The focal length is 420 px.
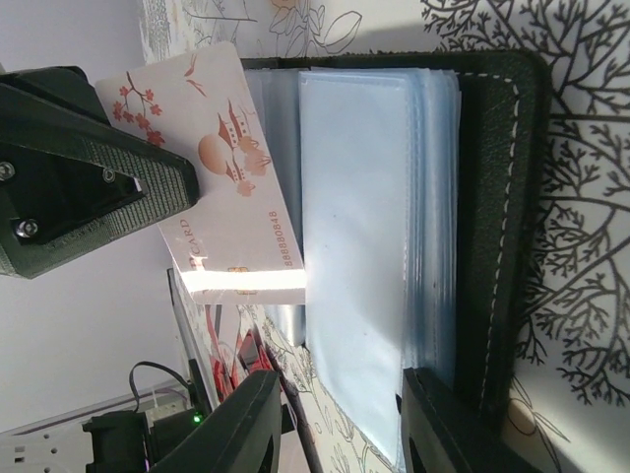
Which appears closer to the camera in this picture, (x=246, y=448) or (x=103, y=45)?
(x=246, y=448)

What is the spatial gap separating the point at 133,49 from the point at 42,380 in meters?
0.584

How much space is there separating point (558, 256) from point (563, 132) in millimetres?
19

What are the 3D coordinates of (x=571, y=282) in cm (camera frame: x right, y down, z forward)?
(3.9, 0.7, 6.2)

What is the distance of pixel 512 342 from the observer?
0.073 m

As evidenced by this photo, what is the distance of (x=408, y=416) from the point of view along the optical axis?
0.280ft

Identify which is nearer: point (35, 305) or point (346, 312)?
point (346, 312)

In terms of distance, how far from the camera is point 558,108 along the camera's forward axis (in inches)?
2.34

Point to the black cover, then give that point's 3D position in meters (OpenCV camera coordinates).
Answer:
[500,197], at (0.030, -0.006, 0.067)

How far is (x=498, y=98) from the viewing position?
0.064m

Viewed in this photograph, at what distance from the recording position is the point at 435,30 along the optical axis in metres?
0.079

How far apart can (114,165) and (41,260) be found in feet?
0.163

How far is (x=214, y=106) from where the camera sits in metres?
0.125

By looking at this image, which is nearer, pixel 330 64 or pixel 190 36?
pixel 330 64

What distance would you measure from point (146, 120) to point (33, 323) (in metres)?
0.723

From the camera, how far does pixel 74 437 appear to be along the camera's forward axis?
0.455 metres

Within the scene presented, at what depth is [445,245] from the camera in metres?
0.077

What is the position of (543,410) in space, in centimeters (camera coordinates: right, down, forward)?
(4.0, 3.0, 7.0)
